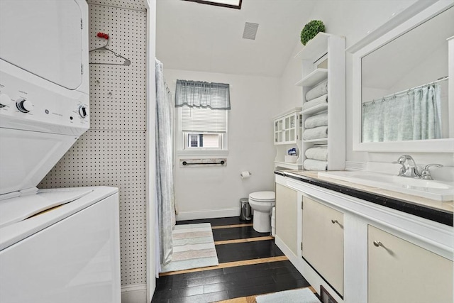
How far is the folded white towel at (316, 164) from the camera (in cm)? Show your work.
Edge pixels: (303, 164), (327, 167)
Physical size ≈ 25.5 cm
Apparent size = √((327 − 303)² + (167 − 164)²) = 24 px
Focal length ≈ 180 px
Distance = focal length × physical size / apparent size = 180 × 25.5 / 24 = 191.2 cm
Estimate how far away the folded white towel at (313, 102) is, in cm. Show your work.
Edge pixels: (302, 106), (327, 98)
Physical size ≈ 27.7 cm
Apparent size = √((327 − 302)² + (106 − 98)²) = 26 px
Distance = focal length × physical size / apparent size = 180 × 27.7 / 26 = 191.8 cm
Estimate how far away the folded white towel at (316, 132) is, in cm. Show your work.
Edge pixels: (302, 135), (327, 131)
Physical size ≈ 26.5 cm
Apparent size = √((327 − 302)² + (135 − 131)²) = 25 px
Distance = focal length × physical size / apparent size = 180 × 26.5 / 25 = 190.8 cm
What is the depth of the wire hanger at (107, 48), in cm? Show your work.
Edge pixels: (89, 62), (131, 62)
Physical size ≈ 28.6 cm
Apparent size = 131 − 89 = 42 px
Distance = focal length × physical size / apparent size = 180 × 28.6 / 42 = 122.6 cm
